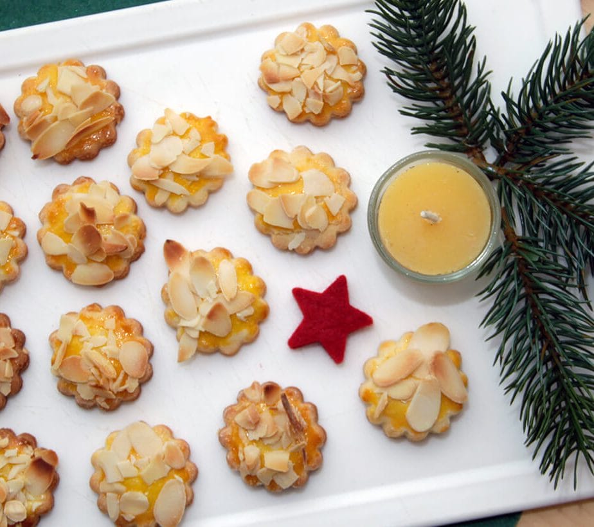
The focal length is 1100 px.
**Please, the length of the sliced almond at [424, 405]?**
0.019 m

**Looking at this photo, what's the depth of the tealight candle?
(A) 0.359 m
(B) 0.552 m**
(A)

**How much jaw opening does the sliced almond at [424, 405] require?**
0.010 m

